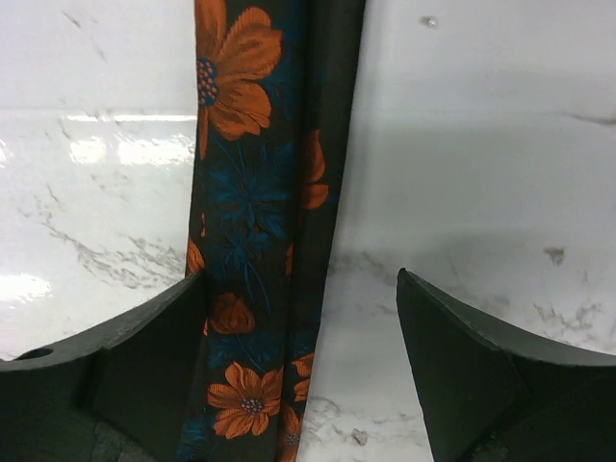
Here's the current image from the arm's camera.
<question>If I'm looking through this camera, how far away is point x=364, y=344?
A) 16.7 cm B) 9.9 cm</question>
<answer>A</answer>
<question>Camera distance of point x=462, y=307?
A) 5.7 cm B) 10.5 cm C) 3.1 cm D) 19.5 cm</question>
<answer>B</answer>
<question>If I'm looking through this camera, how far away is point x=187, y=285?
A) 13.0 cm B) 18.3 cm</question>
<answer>A</answer>
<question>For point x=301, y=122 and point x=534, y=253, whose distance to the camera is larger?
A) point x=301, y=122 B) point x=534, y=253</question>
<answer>B</answer>
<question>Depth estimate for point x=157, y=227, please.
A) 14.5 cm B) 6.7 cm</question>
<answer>A</answer>
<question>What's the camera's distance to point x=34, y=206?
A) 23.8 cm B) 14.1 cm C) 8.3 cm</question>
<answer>B</answer>
